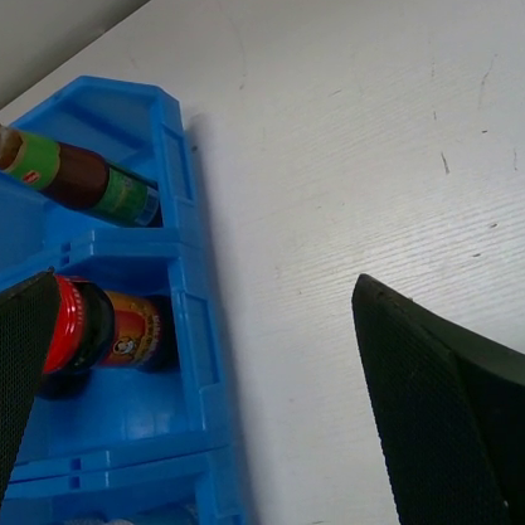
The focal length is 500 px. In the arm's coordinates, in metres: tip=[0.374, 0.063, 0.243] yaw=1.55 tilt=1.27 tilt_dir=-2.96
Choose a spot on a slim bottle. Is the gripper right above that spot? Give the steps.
Slim bottle: pixel (72, 175)
Where the gripper would land: (403, 346)
Error right in the image ≈ -0.206 m
Error up in the image ≈ 0.129 m
Image right, in the arm's axes = (cos(yaw), sin(yaw)) = (cos(1.55), sin(1.55)) = (0.021, 1.000)
Image up, in the arm's axes = (-sin(yaw), cos(yaw)) = (-1.000, 0.021)
Move = error right * image right + error up * image up = -0.206 * (0.021, 1.000) + 0.129 * (-1.000, 0.021) = (-0.133, -0.203) m
Goal = tip + move = (0.374, 0.063) + (-0.133, -0.203) = (0.241, -0.140) m
Distance to move = sqrt((-0.133)^2 + (-0.203)^2) = 0.243 m
Lined up (within 0.02 m)? 0.243 >= 0.02, so no
